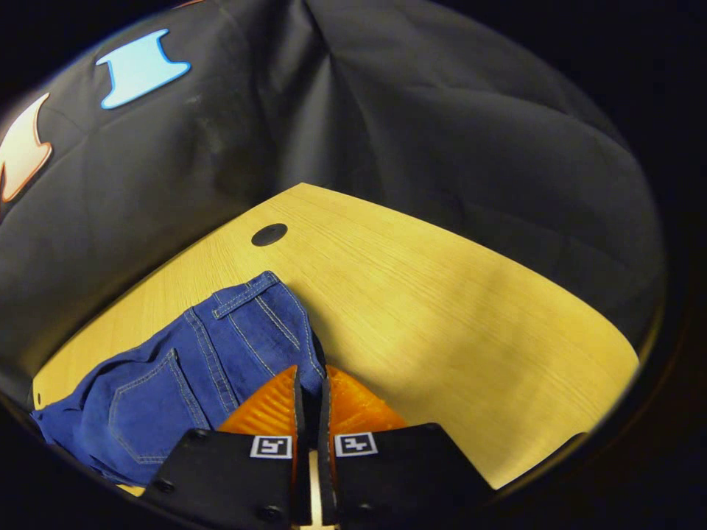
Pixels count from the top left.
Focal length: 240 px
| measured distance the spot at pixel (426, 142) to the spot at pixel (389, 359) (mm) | 535 |
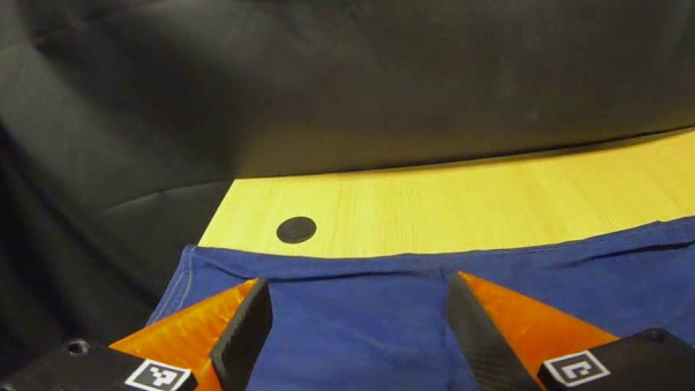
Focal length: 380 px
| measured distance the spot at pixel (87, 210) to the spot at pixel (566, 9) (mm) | 894 |
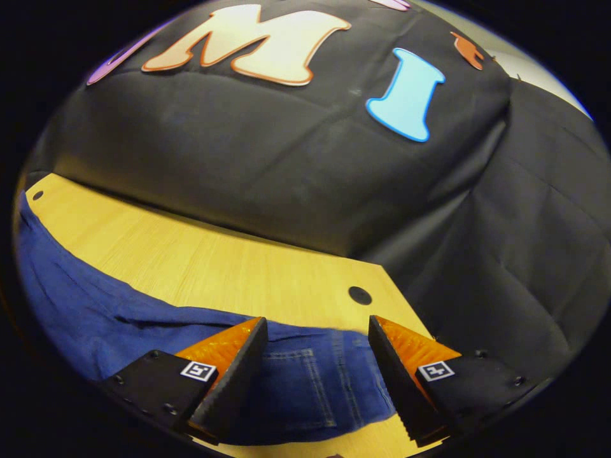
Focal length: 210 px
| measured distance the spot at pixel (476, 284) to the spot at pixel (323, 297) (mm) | 547 |
